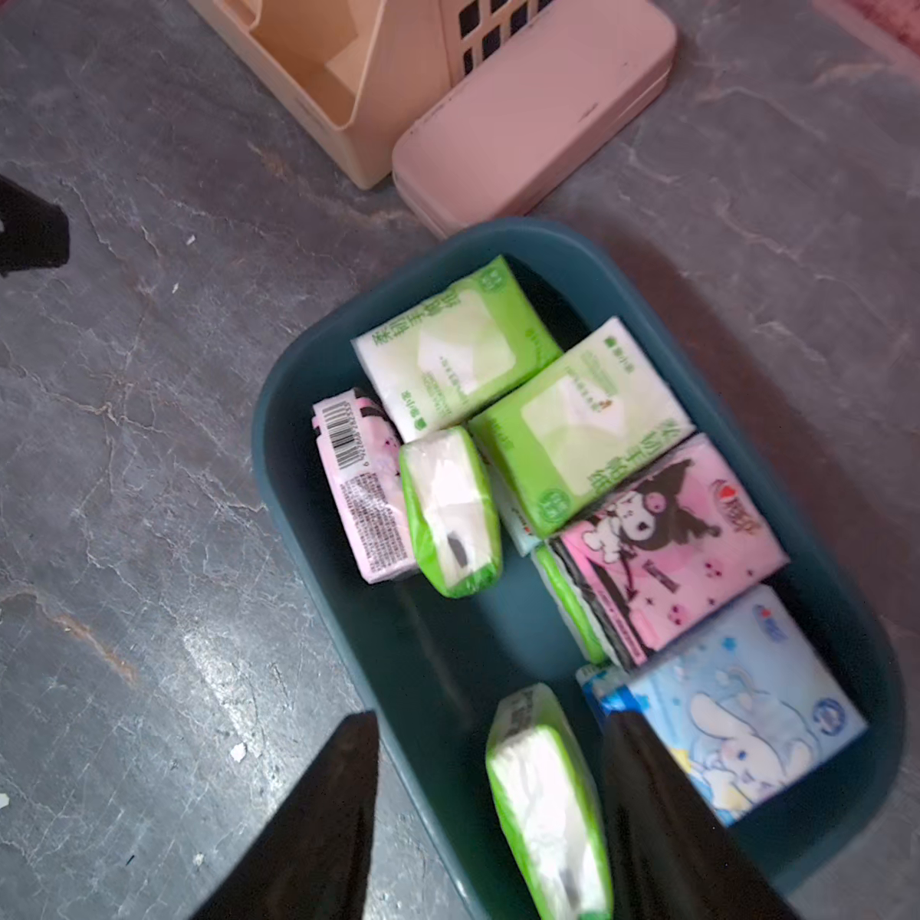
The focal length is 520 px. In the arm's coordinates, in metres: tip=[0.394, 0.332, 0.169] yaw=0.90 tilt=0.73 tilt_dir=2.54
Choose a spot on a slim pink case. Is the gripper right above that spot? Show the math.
Slim pink case: at (517, 126)
Spot straight below the gripper: (507, 660)
Gap right in the picture ≈ 0.006 m
Gap up in the picture ≈ 0.246 m
Picture right, in the arm's axes = (cos(yaw), sin(yaw)) = (cos(0.90), sin(0.90)) = (0.622, 0.783)
Picture up, in the arm's axes = (-sin(yaw), cos(yaw)) = (-0.783, 0.622)
Move = gap right × picture right + gap up × picture up = 0.006 × (0.622, 0.783) + 0.246 × (-0.783, 0.622) = (-0.189, 0.158) m
Goal = tip + move = (0.394, 0.332) + (-0.189, 0.158) = (0.205, 0.490) m
Distance to move = √((-0.189)² + 0.158²) = 0.246 m
Lined up (within 0.02 m)? 0.246 ≥ 0.02, so no
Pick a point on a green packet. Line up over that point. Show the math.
Green packet: at (466, 346)
Spot straight below the gripper: (507, 660)
Gap right in the picture ≈ -0.016 m
Gap up in the picture ≈ 0.118 m
Picture right, in the arm's axes = (cos(yaw), sin(yaw)) = (cos(0.90), sin(0.90)) = (0.622, 0.783)
Picture up, in the arm's axes = (-sin(yaw), cos(yaw)) = (-0.783, 0.622)
Move = gap right × picture right + gap up × picture up = -0.016 × (0.622, 0.783) + 0.118 × (-0.783, 0.622) = (-0.102, 0.061) m
Goal = tip + move = (0.394, 0.332) + (-0.102, 0.061) = (0.292, 0.393) m
Distance to move = √((-0.102)² + 0.061²) = 0.119 m
Lined up already (within 0.02 m)? 0.119 ≥ 0.02, so no
